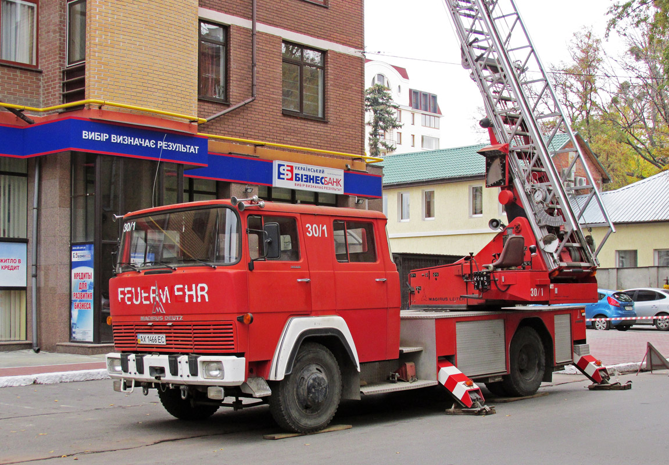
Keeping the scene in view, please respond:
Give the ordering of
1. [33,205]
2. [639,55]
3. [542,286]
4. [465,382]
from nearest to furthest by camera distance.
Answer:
[465,382] → [542,286] → [33,205] → [639,55]

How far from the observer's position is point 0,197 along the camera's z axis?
14875 millimetres

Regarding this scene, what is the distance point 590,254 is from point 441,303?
2.57 m

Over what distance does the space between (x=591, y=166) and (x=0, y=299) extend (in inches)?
1401

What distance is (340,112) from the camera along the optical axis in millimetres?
20234

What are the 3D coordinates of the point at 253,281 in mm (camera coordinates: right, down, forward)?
(-815, 489, 7648)

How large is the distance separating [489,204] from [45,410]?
28.7m

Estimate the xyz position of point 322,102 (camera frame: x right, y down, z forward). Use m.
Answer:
(-0.31, -3.43, 20.02)

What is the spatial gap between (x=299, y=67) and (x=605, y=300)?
1432cm

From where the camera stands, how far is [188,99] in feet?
52.4

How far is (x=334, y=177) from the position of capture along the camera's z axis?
63.2ft

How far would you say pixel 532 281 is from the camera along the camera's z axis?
10914mm

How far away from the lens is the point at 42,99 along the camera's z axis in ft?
50.2

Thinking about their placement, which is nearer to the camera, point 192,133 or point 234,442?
point 234,442

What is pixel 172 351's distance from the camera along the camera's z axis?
7910 millimetres

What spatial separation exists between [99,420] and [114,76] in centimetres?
779

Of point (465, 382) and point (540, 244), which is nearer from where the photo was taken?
point (465, 382)

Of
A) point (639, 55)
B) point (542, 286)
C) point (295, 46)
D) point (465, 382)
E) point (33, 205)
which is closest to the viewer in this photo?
point (465, 382)

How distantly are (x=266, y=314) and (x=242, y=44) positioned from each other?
1165cm

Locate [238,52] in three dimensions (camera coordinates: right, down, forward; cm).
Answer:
(-228, -425, 1791)

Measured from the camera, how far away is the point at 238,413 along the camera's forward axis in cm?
978

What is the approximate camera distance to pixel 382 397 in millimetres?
11305
